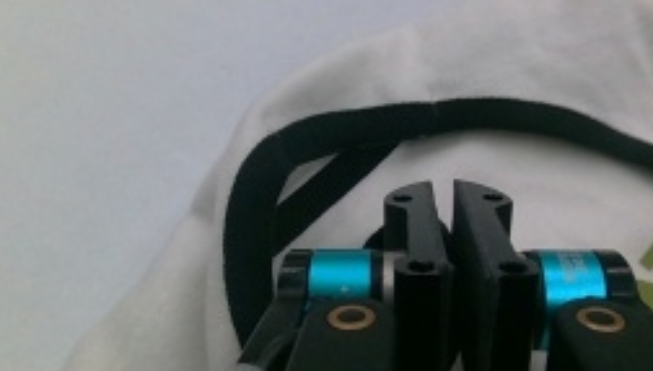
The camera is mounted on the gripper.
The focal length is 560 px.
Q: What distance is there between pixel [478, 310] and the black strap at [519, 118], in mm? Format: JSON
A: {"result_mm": 72}
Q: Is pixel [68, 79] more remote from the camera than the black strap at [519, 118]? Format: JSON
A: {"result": true}
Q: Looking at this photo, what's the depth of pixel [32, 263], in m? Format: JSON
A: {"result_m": 0.140}
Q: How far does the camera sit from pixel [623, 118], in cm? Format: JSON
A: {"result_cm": 14.2}
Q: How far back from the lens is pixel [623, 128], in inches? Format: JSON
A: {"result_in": 5.5}
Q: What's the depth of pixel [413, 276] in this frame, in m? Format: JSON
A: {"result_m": 0.078}
